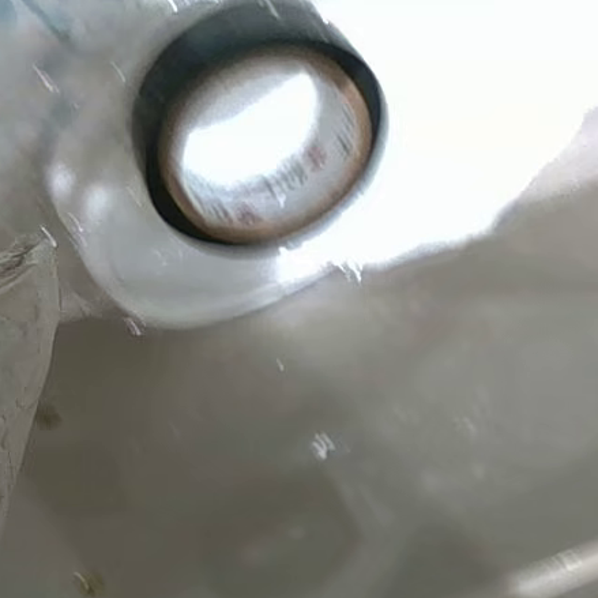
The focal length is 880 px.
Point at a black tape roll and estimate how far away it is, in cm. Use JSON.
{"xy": [269, 23], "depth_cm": 20.2}
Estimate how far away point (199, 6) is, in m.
0.207
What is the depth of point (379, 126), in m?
0.223
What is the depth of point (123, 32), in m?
0.205
